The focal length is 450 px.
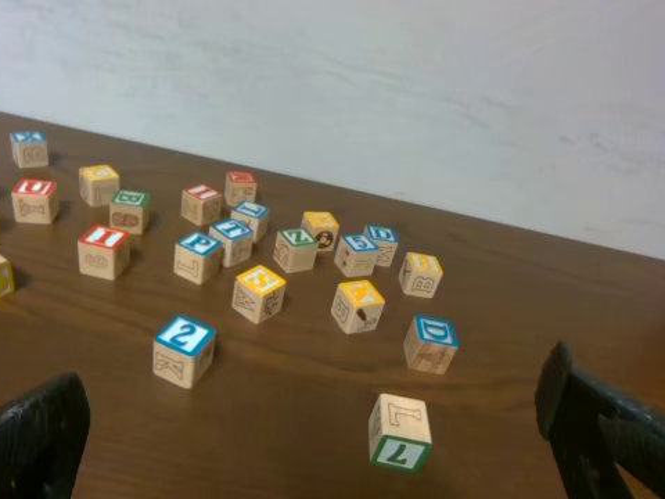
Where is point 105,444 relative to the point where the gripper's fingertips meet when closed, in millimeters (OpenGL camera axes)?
(-122, -75, -150)

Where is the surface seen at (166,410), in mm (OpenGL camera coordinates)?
(-102, -100, -272)

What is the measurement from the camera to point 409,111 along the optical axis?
22.27 inches

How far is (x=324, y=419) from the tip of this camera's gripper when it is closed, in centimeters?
21.6

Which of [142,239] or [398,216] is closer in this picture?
[142,239]

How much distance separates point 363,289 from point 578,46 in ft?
1.32

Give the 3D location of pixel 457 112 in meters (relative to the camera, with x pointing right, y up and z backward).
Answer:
(0.155, 0.170, -0.566)

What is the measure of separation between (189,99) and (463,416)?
477 mm

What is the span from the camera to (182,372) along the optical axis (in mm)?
282

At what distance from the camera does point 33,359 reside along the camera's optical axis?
27.7 centimetres

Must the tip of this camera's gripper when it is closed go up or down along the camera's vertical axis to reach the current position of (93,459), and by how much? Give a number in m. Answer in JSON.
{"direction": "down", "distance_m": 0.080}

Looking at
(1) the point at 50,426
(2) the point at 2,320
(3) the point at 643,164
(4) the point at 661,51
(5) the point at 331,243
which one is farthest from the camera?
(3) the point at 643,164

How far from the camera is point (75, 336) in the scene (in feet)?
0.99

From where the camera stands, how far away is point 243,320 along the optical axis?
0.35 metres

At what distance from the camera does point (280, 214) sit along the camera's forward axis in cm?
51.4

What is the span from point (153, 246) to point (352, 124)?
11.73 inches

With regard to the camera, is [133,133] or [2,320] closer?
[2,320]

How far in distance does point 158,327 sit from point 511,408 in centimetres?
27.3

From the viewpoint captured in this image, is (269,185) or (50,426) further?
(269,185)

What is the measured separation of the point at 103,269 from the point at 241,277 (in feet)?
0.37

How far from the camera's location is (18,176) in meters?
0.46

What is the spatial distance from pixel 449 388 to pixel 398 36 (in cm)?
39.5

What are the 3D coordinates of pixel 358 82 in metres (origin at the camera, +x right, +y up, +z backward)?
(0.031, 0.204, -0.549)

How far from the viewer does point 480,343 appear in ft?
1.33

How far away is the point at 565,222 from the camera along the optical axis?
0.64m

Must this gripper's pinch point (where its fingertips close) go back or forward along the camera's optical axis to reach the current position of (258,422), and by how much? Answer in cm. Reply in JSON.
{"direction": "forward", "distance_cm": 18.7}

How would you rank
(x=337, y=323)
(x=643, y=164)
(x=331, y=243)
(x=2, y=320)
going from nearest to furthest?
1. (x=2, y=320)
2. (x=337, y=323)
3. (x=331, y=243)
4. (x=643, y=164)
